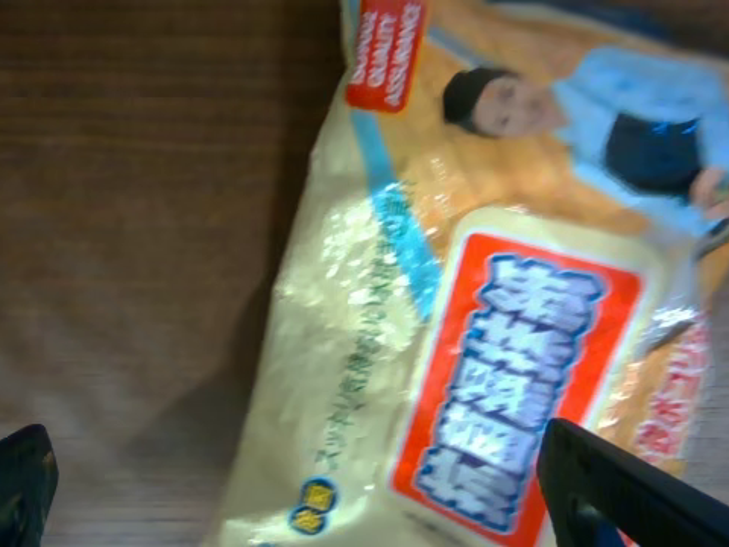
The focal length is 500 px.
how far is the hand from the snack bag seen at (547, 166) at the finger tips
8.8 cm.
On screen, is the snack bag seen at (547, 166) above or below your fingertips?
Above.
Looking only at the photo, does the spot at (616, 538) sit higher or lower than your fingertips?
Lower.
